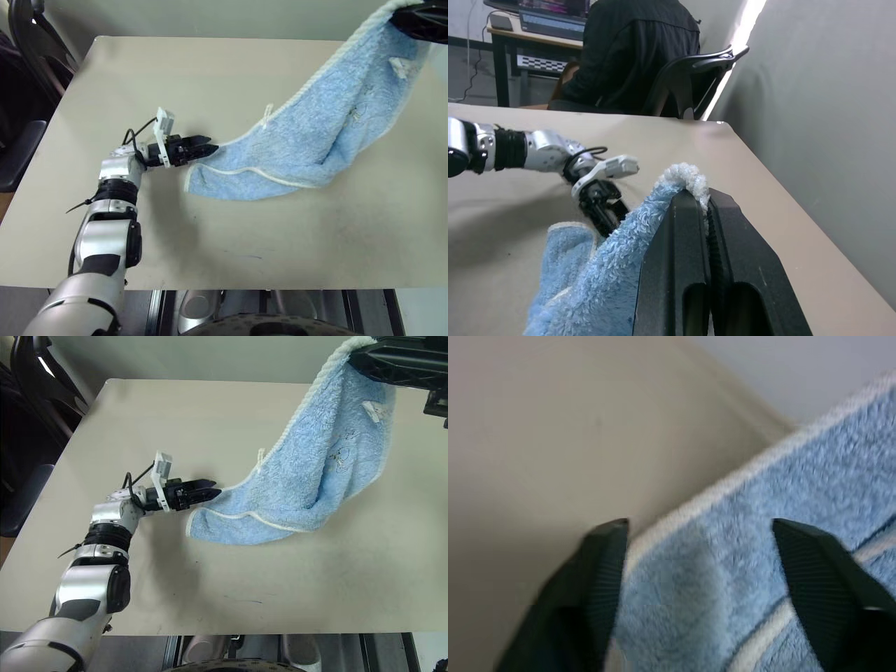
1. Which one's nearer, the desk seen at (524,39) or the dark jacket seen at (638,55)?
Pretty sure it's the dark jacket.
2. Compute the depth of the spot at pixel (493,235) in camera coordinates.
Depth: 389 mm.
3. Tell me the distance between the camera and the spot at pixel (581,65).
I'd estimate 901 mm.
